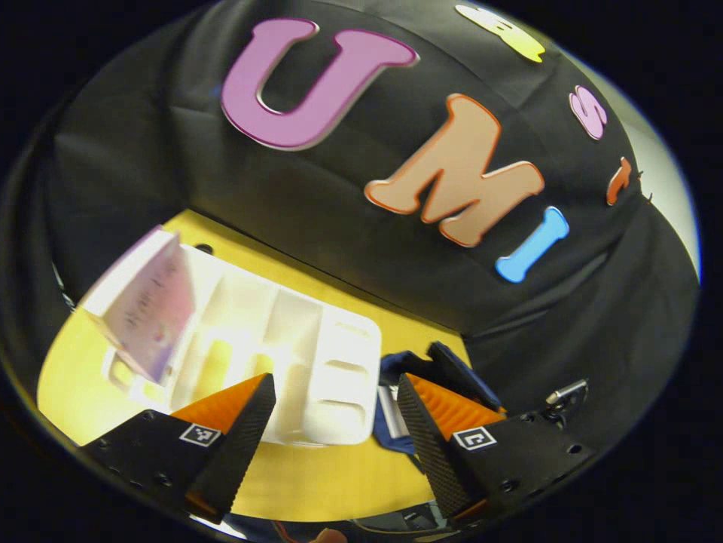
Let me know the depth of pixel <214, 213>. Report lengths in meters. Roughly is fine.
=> 0.49 meters
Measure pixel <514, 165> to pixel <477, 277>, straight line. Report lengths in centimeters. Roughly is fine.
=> 38 centimeters
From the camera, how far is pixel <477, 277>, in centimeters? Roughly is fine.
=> 64 centimeters
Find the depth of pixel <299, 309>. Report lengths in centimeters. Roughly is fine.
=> 34 centimeters
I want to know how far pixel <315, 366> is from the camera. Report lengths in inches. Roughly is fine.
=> 12 inches
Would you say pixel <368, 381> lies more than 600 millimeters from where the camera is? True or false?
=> false
